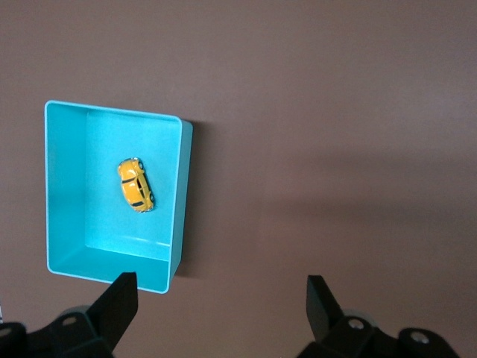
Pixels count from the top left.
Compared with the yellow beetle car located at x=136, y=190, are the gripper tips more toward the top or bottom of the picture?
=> The gripper tips are closer to the bottom edge than the yellow beetle car located at x=136, y=190.
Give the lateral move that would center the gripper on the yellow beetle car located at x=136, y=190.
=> My estimate is 195 millimetres left.
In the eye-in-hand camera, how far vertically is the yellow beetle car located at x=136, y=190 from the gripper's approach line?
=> Target offset 10 millimetres up.
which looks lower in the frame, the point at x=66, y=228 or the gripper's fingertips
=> The gripper's fingertips are lower in the frame.
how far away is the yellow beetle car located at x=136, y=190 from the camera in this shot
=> Around 566 millimetres.
